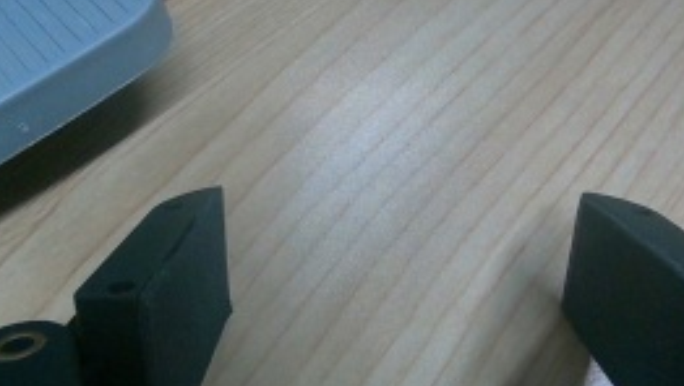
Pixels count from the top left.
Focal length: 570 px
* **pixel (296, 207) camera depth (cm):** 11.4
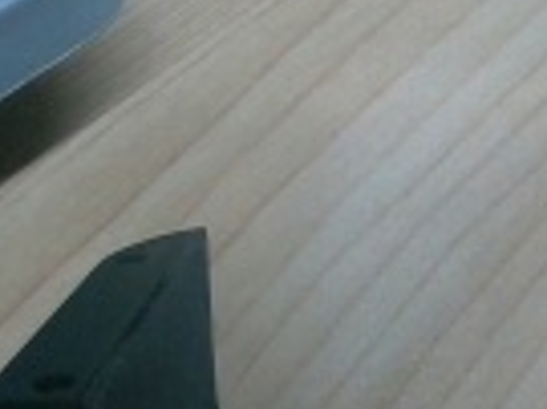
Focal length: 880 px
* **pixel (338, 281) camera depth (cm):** 11.3
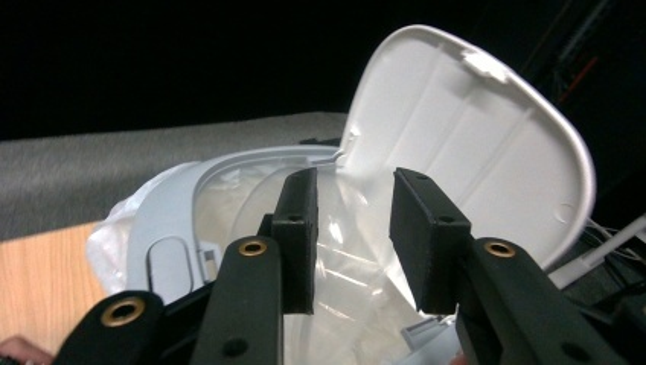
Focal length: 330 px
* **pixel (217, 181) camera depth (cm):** 24.9
